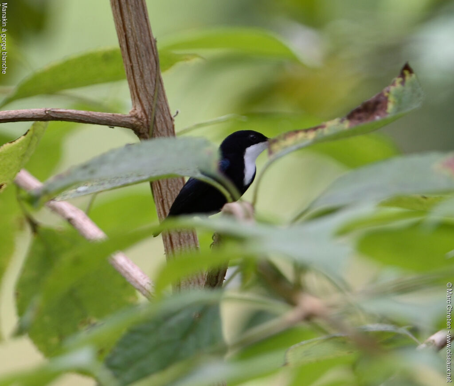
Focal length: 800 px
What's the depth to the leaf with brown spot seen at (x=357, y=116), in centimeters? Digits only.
43.4
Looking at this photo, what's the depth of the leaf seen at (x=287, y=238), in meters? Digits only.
0.336
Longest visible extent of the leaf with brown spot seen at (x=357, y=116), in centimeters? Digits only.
9.0
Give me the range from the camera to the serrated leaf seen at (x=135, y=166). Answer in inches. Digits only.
15.4
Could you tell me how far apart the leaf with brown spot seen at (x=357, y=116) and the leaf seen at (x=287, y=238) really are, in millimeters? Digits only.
124
